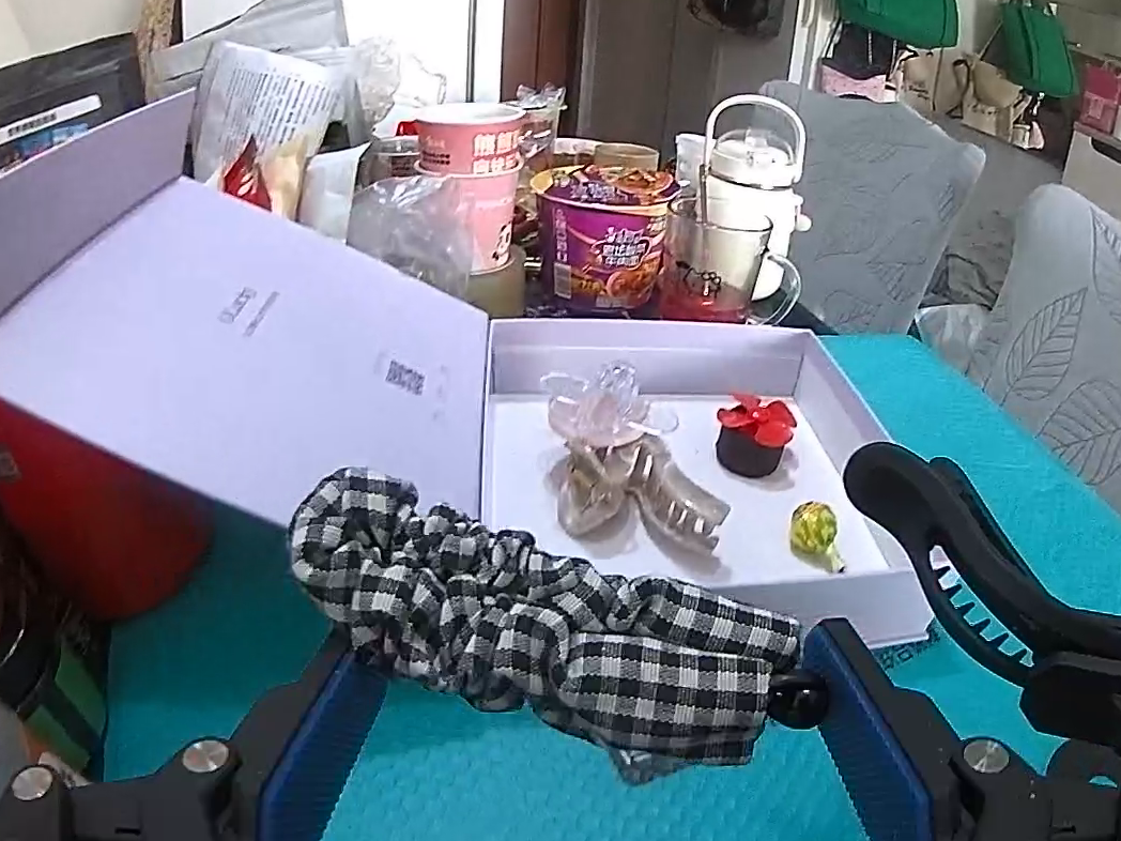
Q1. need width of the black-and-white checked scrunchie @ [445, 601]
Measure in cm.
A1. 2.7 centimeters

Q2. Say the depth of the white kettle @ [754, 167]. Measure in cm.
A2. 53.3 centimeters

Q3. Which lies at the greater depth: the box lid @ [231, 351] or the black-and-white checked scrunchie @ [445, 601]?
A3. the box lid

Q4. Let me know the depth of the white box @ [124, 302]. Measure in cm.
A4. 22.4 centimeters

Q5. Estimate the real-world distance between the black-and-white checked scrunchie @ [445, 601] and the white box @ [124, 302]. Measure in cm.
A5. 23.0 centimeters

